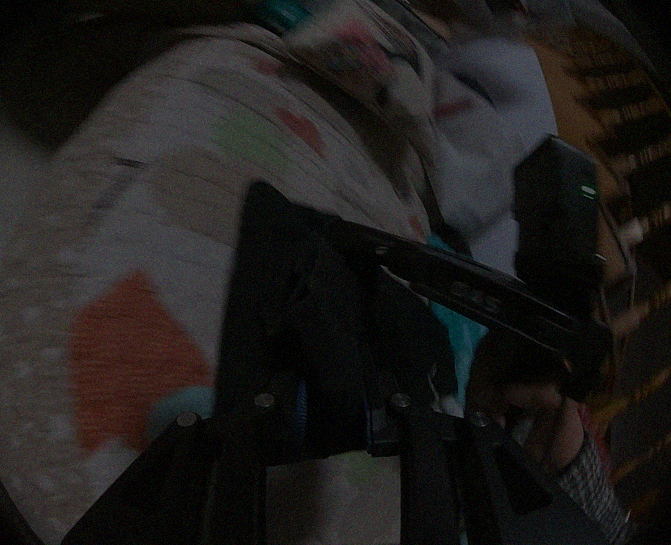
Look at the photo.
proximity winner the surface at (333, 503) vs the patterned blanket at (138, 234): patterned blanket at (138, 234)
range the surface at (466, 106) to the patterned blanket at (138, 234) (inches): 28.9
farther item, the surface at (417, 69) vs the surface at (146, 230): surface at (417, 69)
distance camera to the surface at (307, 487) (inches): 5.5
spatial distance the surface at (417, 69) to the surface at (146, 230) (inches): 20.8
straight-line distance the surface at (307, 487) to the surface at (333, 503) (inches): 1.4
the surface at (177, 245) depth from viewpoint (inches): 5.3
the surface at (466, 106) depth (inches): 19.3
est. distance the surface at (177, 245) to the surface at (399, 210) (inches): 17.8
